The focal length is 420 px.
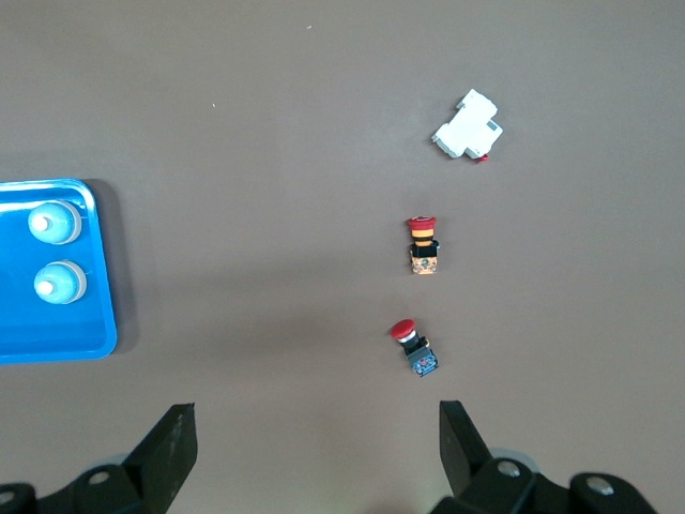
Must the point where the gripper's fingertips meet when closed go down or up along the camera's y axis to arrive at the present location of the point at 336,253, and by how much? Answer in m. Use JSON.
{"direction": "up", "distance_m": 0.068}

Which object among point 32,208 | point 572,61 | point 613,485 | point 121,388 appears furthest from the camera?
point 121,388

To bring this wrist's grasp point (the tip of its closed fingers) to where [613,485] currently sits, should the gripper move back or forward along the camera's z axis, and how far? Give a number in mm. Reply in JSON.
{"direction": "back", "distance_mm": 70}

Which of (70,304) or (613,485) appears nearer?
(613,485)

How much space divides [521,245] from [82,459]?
76.7 cm

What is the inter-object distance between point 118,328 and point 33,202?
0.218m

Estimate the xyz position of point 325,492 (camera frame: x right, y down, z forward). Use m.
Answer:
(-0.031, 0.376, 0.664)

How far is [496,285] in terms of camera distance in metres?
0.598

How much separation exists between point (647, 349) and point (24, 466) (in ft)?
3.270

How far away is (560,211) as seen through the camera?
1.893 ft

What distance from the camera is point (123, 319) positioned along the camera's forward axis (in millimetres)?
628

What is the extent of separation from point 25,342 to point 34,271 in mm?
113

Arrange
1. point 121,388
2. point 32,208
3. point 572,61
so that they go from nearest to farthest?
1. point 572,61
2. point 32,208
3. point 121,388

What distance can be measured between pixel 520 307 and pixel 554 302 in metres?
0.050

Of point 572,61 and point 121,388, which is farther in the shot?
point 121,388

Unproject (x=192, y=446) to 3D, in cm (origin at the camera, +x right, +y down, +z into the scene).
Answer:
(-5.4, 6.6, 14.5)

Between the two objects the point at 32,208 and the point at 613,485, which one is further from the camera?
the point at 32,208

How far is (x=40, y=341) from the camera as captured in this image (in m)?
0.631

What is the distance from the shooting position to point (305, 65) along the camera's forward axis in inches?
22.00

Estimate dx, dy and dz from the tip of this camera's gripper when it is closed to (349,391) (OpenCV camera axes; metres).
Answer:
(0.018, 0.143, 0.469)

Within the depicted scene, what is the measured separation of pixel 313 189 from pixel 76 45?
0.380m

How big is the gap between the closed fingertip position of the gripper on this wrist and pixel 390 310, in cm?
45.3

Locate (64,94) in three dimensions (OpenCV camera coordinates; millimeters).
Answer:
(-394, -230, 576)

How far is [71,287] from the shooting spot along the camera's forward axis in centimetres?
58.9

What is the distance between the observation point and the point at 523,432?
0.634 metres

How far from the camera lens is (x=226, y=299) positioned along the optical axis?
616 mm

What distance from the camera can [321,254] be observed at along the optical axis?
1.969ft
